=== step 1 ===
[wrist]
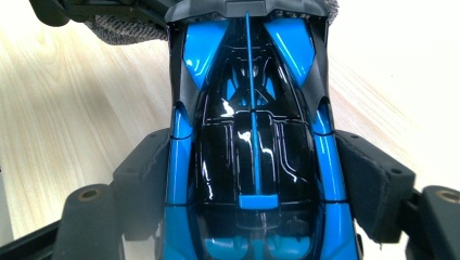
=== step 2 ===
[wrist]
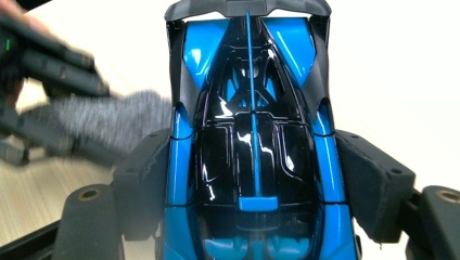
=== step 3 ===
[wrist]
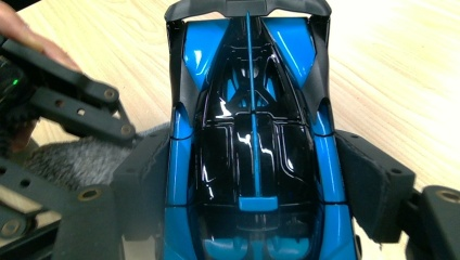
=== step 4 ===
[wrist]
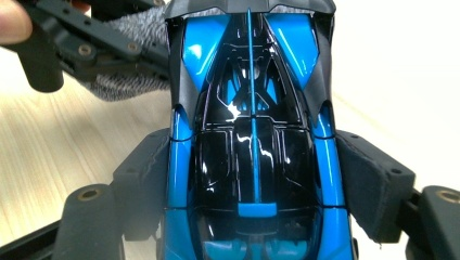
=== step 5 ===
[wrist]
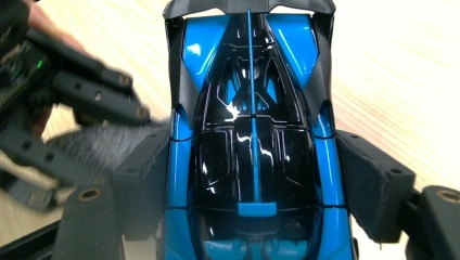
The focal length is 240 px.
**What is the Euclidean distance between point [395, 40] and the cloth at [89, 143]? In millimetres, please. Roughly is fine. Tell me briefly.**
Straight-line distance, point [395, 40] to the cloth at [89, 143]: 287 mm.

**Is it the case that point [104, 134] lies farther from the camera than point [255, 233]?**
yes

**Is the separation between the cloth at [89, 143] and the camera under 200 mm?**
yes

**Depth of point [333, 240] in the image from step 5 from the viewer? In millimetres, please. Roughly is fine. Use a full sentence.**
The range from the camera to point [333, 240] in the image from step 5 is 73 mm.

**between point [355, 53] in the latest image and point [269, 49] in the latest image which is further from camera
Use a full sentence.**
Seen from the camera, of point [355, 53] in the latest image and point [269, 49] in the latest image the further one is point [355, 53] in the latest image.

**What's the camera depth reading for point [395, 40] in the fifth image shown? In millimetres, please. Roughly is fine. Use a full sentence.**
The camera is separated from point [395, 40] in the fifth image shown by 240 mm.

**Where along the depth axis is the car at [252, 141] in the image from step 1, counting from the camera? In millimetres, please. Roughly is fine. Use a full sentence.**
The depth of the car at [252, 141] in the image from step 1 is 80 mm.

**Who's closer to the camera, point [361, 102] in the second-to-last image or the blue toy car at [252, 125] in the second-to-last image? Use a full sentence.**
Looking at point [361, 102] in the second-to-last image and the blue toy car at [252, 125] in the second-to-last image, the camera sits closer to the blue toy car at [252, 125] in the second-to-last image.

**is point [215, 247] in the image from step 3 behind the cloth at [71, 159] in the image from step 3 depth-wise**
no

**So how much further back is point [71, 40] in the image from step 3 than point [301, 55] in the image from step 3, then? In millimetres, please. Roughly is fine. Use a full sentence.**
The range offset of point [71, 40] in the image from step 3 beyond point [301, 55] in the image from step 3 is 234 mm.

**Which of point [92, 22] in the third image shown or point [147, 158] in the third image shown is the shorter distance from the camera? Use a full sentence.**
Of point [92, 22] in the third image shown and point [147, 158] in the third image shown, nearest the camera position is point [147, 158] in the third image shown.

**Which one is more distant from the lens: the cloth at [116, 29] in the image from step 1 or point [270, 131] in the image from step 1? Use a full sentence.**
Comparing point [270, 131] in the image from step 1 and the cloth at [116, 29] in the image from step 1, the more distant object is the cloth at [116, 29] in the image from step 1.

